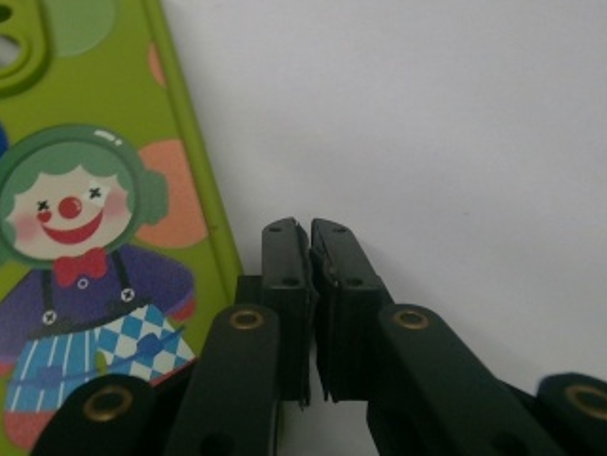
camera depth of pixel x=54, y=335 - 8 cm
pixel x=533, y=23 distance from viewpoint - 16 cm
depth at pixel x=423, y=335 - 7 cm
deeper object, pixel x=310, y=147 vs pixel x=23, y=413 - Pixel x=310, y=147
